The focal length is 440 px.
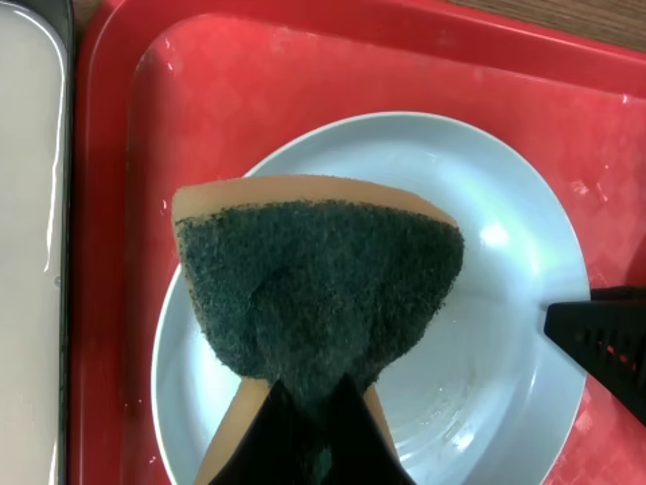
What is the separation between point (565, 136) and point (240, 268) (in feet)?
0.637

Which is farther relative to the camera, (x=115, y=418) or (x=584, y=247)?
(x=584, y=247)

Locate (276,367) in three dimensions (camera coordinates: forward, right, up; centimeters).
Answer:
(8.6, -0.9, -2.4)

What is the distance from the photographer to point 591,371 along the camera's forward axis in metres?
0.175

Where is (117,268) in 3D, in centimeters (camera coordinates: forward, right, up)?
(14.8, -7.0, -0.9)

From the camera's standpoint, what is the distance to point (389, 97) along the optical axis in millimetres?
180

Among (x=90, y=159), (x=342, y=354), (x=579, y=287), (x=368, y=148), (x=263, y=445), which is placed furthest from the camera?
(x=579, y=287)

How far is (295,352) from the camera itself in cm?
8.5

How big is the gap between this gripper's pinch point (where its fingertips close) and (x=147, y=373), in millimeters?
87

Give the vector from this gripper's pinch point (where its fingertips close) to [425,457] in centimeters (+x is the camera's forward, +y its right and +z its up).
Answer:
(10.0, 4.8, -6.2)

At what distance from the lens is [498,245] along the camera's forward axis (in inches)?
7.77

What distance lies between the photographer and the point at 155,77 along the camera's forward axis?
150mm

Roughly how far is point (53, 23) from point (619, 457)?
33.0 centimetres

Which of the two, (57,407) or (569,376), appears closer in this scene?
(57,407)

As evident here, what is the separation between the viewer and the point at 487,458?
0.203 m

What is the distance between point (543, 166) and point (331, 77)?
112mm

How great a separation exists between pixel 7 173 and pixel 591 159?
250mm

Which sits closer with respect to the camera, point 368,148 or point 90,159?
point 90,159

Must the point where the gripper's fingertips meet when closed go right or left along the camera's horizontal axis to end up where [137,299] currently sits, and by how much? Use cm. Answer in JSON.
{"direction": "left", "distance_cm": 6.3}

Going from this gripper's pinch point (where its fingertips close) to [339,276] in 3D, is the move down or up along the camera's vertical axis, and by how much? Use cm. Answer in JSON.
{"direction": "up", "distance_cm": 2.7}

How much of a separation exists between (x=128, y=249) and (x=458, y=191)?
0.436 feet

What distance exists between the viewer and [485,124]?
0.196 metres

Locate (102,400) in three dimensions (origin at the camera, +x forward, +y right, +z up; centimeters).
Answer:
(14.6, -7.5, -5.4)

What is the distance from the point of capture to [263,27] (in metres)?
0.161

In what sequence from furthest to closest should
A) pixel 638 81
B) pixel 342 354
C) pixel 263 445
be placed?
pixel 638 81 → pixel 342 354 → pixel 263 445

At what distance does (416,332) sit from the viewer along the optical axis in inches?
3.64

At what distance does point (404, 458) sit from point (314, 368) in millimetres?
133
